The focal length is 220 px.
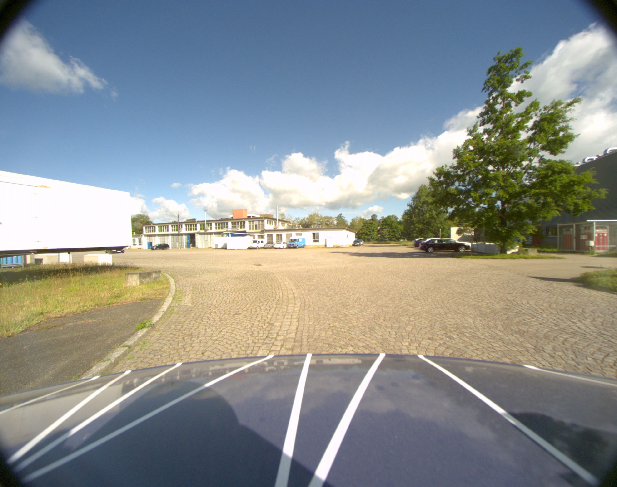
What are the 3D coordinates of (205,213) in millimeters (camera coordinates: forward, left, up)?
(55591, 26665, 8230)

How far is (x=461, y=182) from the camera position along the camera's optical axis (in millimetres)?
14885

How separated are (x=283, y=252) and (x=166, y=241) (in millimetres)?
49646

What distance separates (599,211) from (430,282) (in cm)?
2733

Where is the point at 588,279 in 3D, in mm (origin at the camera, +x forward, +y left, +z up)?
(6459, -8310, -1000)

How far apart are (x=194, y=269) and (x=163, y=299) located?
8.26 meters

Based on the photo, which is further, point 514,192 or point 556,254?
point 556,254

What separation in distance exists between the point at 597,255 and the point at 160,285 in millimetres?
24056

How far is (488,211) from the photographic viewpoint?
13.9 metres

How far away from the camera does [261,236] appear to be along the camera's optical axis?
52502 mm

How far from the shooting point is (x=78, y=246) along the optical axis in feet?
27.1

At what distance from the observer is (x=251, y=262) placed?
59.9ft

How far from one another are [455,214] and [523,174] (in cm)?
457

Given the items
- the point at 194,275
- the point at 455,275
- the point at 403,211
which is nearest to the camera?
the point at 455,275

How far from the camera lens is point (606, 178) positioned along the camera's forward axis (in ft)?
65.7

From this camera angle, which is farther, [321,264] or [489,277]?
[321,264]

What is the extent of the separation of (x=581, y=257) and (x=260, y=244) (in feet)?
137

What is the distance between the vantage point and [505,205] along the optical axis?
49.4ft

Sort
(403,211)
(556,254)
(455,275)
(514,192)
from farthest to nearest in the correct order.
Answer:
(403,211) > (556,254) > (514,192) > (455,275)

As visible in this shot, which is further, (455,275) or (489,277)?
(455,275)

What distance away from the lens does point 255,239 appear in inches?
1798

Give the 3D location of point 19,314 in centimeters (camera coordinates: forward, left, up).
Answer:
(475, 636, -149)

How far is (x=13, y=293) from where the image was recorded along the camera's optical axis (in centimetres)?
626
